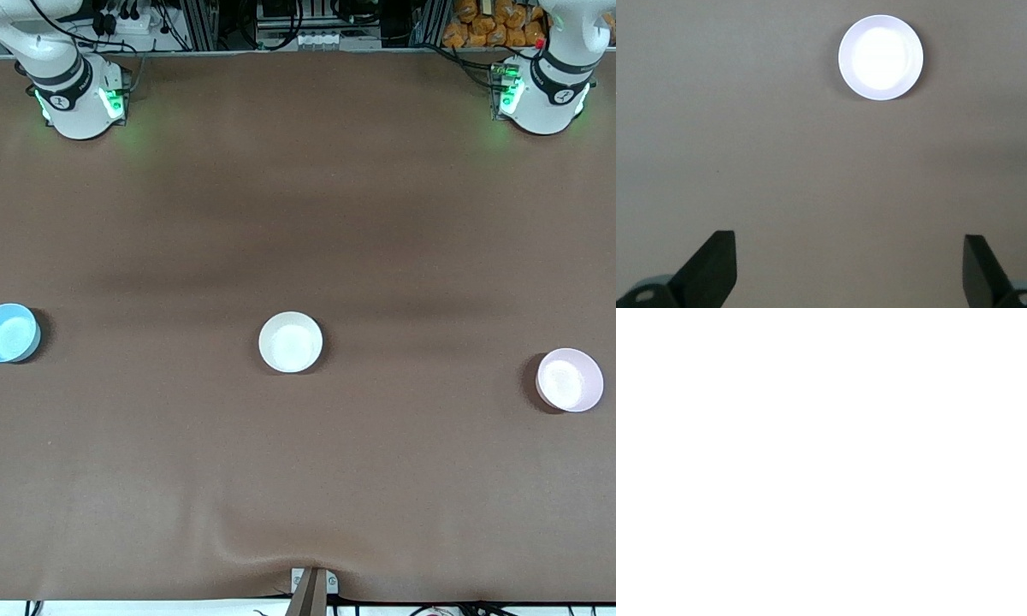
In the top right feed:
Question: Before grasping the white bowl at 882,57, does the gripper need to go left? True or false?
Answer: False.

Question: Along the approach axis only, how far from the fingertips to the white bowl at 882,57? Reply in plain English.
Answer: In the gripper's forward direction, the gap from the tips to the white bowl at 882,57 measures 42.9 cm.

